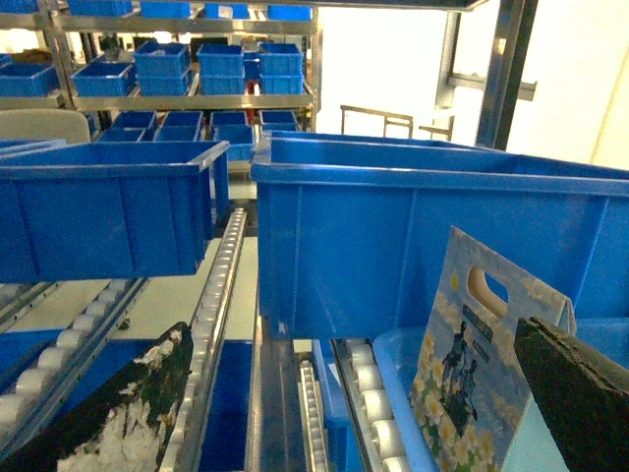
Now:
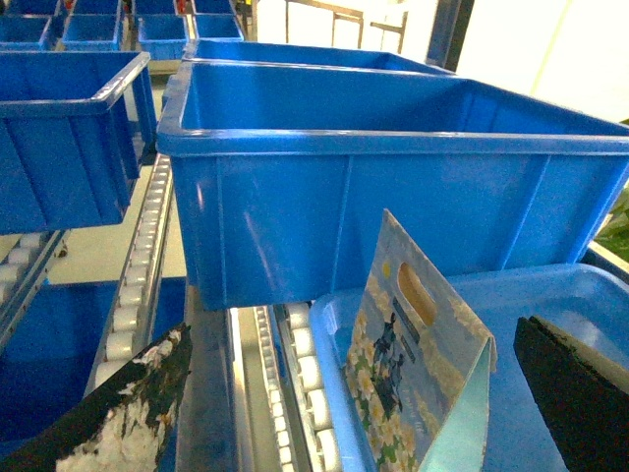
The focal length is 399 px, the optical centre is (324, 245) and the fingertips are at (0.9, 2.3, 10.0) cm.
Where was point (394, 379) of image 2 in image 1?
[466, 389]
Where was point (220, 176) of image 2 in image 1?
[300, 202]
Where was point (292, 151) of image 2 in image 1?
[363, 183]
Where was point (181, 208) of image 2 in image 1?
[262, 233]
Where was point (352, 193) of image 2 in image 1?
[415, 226]
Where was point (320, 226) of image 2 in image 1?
[386, 258]
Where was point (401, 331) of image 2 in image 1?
[473, 336]
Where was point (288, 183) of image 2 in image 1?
[358, 213]
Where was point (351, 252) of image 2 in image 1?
[414, 288]
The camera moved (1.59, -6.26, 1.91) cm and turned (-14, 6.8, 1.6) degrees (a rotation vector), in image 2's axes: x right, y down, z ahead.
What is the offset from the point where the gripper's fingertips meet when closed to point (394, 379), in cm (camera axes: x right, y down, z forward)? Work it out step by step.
Same point in image 1: (466, 389)
Lens distortion: small
With the camera's turn undone = (466, 389) rotated by (14, -6.8, -1.6) degrees = (411, 280)
Disparity in y = 280 - 379 = -99 px
Pixels from centre = 280 - 245 = 35 px
Depth = (focal length * move down - pixels from centre * move ahead) / disparity = (399 * (-6.26) - 35 * 1.91) / (-99) = (-2497.74 - 66.85) / (-99) = -2564.59 / (-99) = 25.9 cm
Right of the camera = (x - centre x) * depth / focal length = (394 - 324) * 25.9 / 399 = 4.5 cm
Down from the camera = (y - centre y) * depth / focal length = (379 - 245) * 25.9 / 399 = 8.7 cm
Offset = (right, down, depth) - fingertips = (4.5, 8.7, 25.9) - (0.9, 2.3, 10.0) = (3.6, 6.4, 15.9) cm
Between the fingers? no
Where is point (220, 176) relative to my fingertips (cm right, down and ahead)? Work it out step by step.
Same point in image 1: (300, 202)
Lens distortion: small
With the camera's turn undone = (300, 202) rotated by (14, -6.8, -1.6) degrees = (246, 98)
Disparity in y = 98 - 176 = -78 px
Pixels from centre = 98 - 245 = -147 px
Depth = (focal length * move down - pixels from centre * move ahead) / disparity = (399 * (-6.26) - (-147) * 1.91) / (-78) = (-2497.74 - (-280.77)) / (-78) = -2216.97 / (-78) = 28.4 cm
Right of the camera = (x - centre x) * depth / focal length = (220 - 324) * 28.4 / 399 = -7.4 cm
Down from the camera = (y - centre y) * depth / focal length = (176 - 245) * 28.4 / 399 = -4.9 cm
Offset = (right, down, depth) - fingertips = (-7.4, -4.9, 28.4) - (0.9, 2.3, 10.0) = (-8.3, -7.2, 18.4) cm
Between the fingers? no
